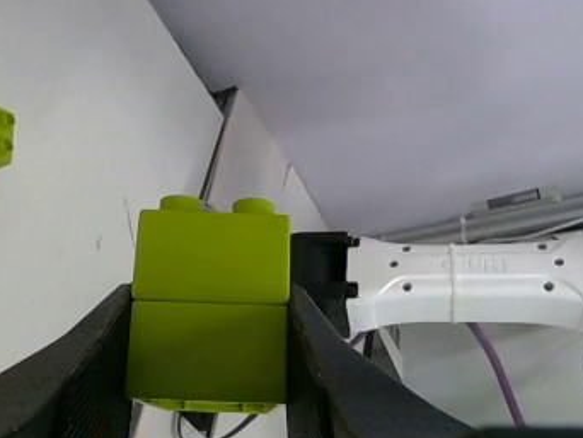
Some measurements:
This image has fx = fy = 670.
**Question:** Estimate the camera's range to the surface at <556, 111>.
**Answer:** 76.0 centimeters.

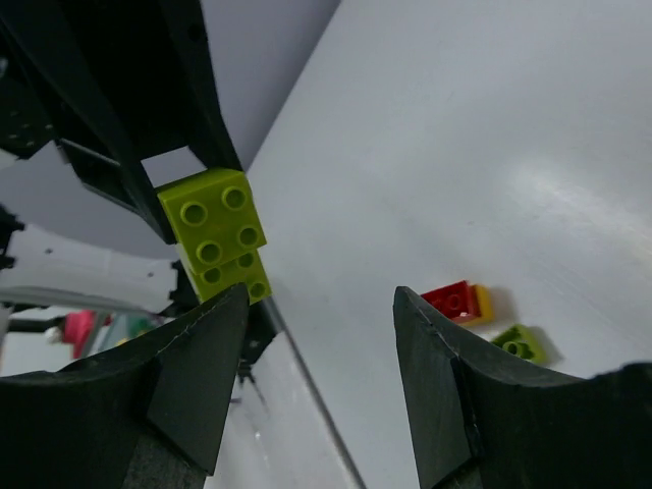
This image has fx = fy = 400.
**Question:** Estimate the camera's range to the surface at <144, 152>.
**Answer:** 21.0 centimeters.

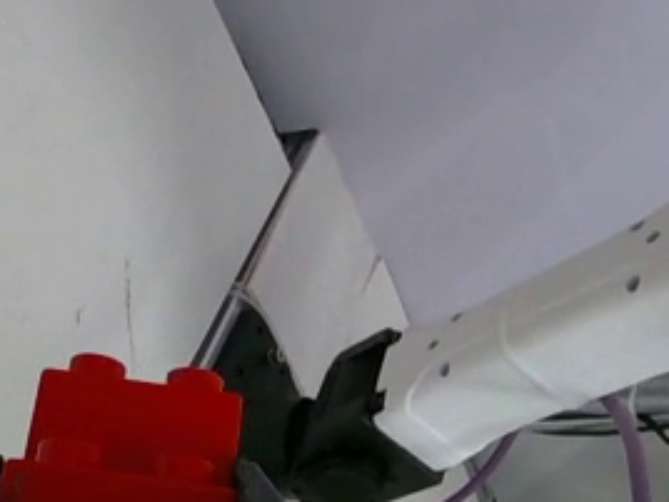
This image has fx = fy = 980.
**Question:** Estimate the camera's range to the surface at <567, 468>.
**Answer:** 112.0 centimeters.

